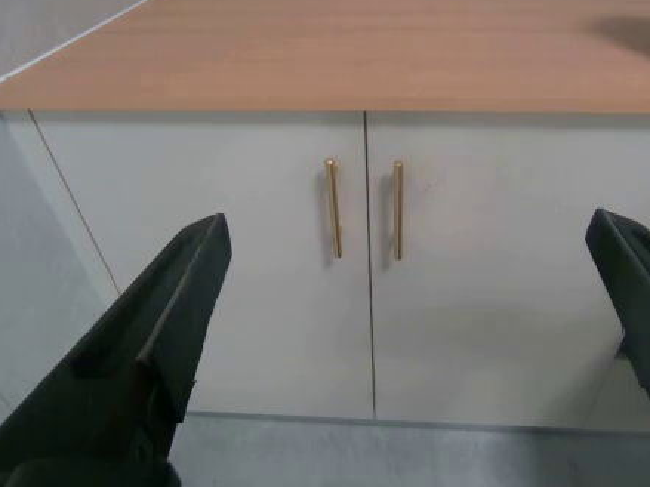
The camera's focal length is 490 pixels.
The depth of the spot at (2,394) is 65 centimetres.
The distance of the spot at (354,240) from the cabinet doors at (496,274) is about 21 centimetres.
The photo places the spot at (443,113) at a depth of 53 centimetres.
